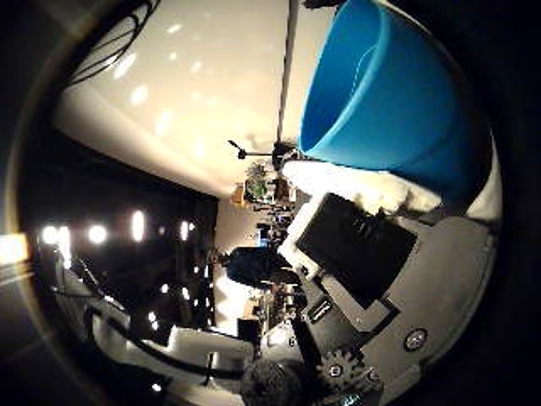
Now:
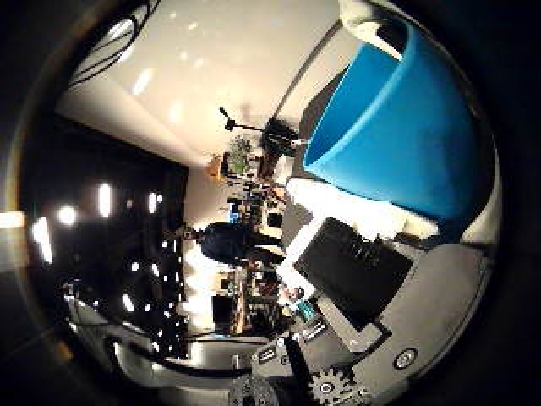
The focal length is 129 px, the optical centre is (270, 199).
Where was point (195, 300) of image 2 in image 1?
[225, 325]
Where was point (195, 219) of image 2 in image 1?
[225, 246]
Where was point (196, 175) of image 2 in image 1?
[225, 204]
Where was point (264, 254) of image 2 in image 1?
[287, 275]
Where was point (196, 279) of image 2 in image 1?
[227, 305]
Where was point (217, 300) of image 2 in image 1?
[242, 322]
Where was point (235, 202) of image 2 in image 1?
[264, 227]
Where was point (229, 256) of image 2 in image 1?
[254, 278]
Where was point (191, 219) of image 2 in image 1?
[221, 246]
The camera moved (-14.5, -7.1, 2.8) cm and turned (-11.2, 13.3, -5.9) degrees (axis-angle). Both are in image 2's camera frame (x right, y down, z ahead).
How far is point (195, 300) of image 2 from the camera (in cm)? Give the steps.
Same point in image 1: (225, 325)
Lens distortion: too large to triangulate
Depth by eye ≈ 513.9 cm
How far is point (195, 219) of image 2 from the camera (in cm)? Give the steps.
Same point in image 1: (225, 246)
Lens distortion: too large to triangulate
Depth by eye ≈ 563.8 cm
